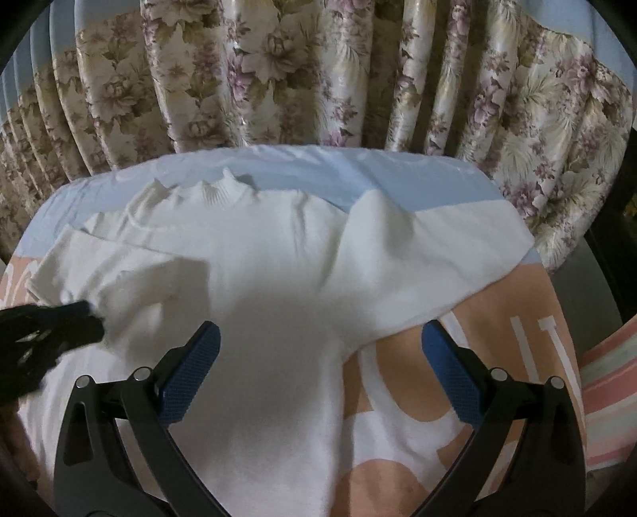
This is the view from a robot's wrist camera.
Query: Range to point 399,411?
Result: 14 centimeters
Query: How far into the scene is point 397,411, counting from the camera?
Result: 14 centimeters
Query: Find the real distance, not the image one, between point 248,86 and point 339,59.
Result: 19 centimeters
